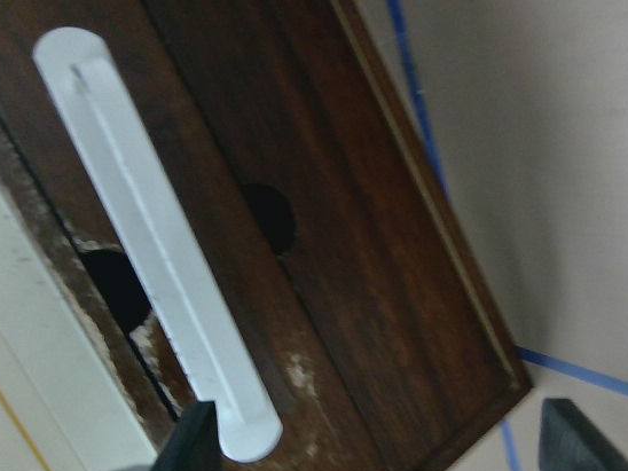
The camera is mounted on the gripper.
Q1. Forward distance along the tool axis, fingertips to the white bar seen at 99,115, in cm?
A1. roughly 7.4 cm

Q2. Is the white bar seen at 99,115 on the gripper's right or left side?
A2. left

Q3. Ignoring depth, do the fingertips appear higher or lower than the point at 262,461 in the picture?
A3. higher

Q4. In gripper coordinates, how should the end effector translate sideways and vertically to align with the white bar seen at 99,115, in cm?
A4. left: 11.0 cm and up: 8.9 cm

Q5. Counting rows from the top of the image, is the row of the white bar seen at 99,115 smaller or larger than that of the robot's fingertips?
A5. smaller

